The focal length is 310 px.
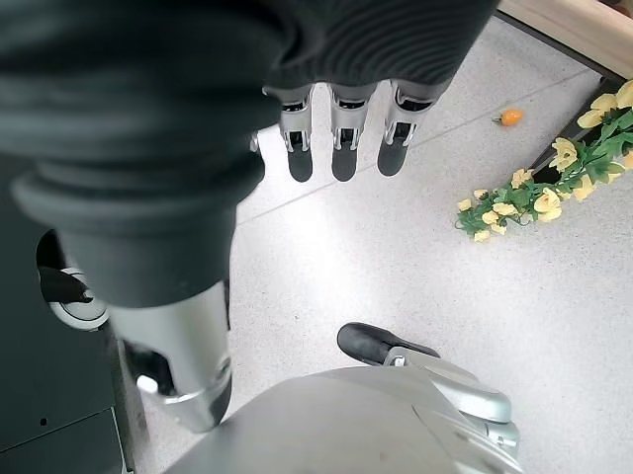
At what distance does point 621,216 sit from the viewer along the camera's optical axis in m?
0.555

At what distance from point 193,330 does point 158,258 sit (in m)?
0.022

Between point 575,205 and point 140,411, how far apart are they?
95.9cm

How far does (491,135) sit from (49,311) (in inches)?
35.72

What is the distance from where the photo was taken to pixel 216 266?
68mm

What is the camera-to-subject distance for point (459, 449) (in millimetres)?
121

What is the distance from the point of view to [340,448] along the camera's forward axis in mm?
104

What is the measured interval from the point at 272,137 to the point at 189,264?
0.703 metres

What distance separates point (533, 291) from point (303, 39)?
0.667 meters

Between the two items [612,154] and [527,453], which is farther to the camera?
[527,453]

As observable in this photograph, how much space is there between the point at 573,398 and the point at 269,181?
2.298ft

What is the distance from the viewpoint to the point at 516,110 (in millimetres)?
615

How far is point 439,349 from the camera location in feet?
1.923

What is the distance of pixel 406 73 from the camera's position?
89mm

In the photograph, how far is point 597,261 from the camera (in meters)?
0.554

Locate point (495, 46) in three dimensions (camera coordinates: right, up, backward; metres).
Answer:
(0.401, 0.428, -0.643)

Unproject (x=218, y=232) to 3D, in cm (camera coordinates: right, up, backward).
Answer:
(-1.7, 0.4, -6.3)

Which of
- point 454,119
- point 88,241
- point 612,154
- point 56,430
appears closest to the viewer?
point 88,241

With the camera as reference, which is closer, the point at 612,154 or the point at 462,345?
the point at 612,154

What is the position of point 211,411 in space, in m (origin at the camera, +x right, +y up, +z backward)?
(-0.026, -0.046, -0.091)

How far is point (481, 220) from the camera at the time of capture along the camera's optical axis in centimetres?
56.7

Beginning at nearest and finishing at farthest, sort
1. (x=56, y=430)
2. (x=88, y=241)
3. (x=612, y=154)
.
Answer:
(x=88, y=241) → (x=612, y=154) → (x=56, y=430)
